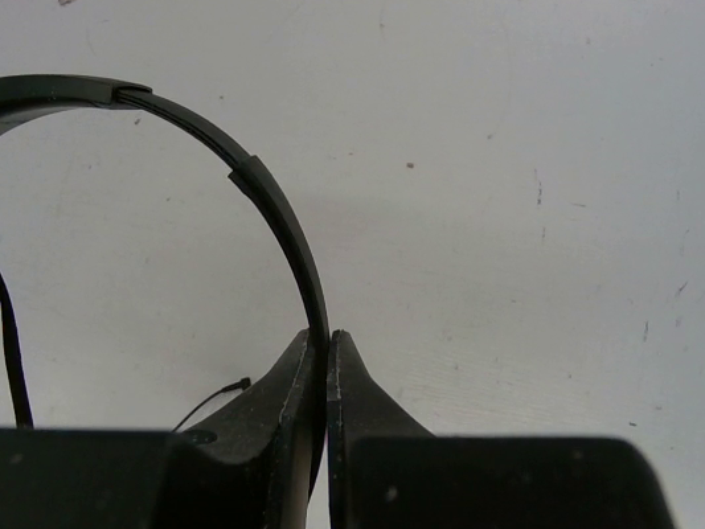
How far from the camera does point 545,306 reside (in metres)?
0.399

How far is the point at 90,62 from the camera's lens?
1.884 ft

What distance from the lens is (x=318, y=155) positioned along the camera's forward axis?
0.481 meters

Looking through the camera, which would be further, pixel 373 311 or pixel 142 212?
pixel 142 212

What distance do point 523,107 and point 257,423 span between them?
0.448 m

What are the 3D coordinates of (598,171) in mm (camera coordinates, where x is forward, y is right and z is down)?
(431, 203, -77)

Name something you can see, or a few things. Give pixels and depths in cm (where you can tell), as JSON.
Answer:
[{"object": "cord", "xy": [12, 359]}, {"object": "thin headband", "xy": [188, 114], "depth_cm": 11.9}]

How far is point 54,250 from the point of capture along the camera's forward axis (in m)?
0.493

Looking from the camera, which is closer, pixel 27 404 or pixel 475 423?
pixel 475 423

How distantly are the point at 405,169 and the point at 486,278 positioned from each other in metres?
0.121

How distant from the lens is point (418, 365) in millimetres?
399

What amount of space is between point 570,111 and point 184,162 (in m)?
0.357

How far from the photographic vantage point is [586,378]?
37.5cm

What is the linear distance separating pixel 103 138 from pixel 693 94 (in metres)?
0.551

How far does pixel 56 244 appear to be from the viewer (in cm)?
49.6

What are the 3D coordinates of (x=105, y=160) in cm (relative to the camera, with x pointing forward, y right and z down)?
(52.2, -25.0, -10.5)

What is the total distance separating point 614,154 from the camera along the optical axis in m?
0.434

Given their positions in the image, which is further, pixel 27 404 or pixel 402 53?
pixel 402 53
